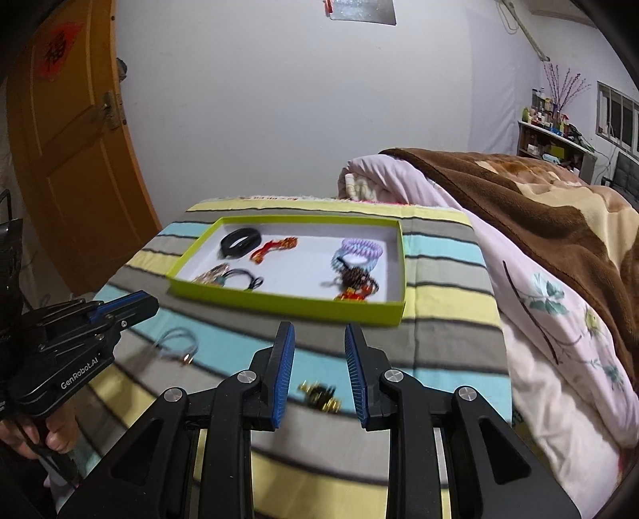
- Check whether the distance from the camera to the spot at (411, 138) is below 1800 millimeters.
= Yes
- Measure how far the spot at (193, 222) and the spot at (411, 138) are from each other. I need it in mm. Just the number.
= 1386
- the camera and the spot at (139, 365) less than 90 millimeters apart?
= No
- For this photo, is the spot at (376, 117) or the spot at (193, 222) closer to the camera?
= spot at (193, 222)
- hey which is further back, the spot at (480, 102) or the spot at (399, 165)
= spot at (480, 102)
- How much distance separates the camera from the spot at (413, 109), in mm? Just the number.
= 1174
